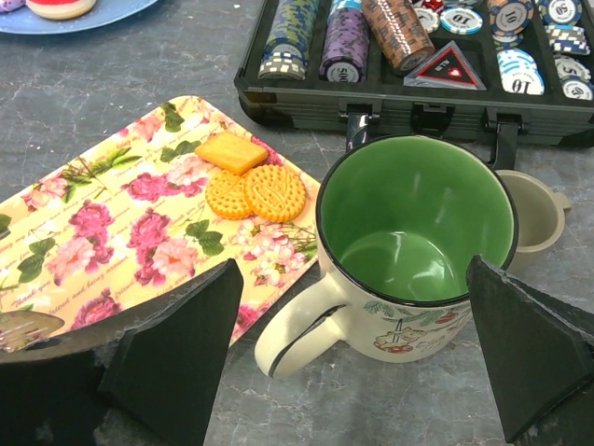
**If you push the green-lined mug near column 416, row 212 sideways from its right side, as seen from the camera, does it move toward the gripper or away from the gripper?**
toward the gripper

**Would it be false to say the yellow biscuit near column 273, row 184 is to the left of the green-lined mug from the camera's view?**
no

